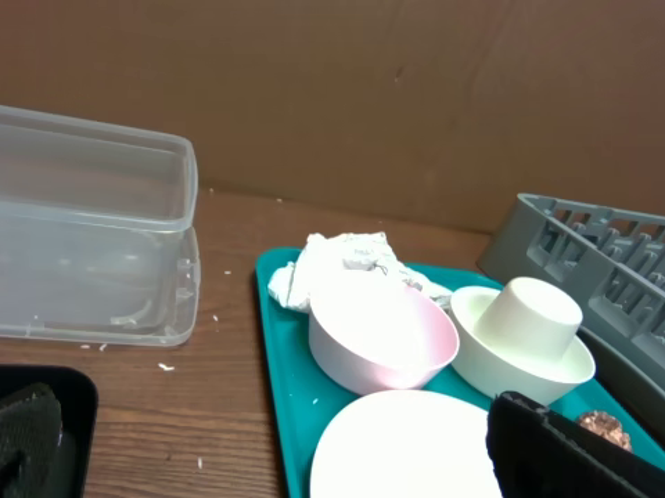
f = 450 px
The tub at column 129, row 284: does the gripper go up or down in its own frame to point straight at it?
down
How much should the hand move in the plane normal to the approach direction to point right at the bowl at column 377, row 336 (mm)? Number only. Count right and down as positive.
(85, 158)
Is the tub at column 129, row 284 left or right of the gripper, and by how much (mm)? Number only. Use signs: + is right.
-113
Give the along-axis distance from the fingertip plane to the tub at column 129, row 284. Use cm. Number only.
23.1
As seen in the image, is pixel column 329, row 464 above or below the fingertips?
below
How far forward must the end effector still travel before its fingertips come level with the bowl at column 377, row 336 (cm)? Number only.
23.4
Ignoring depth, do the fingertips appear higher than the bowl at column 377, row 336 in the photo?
no
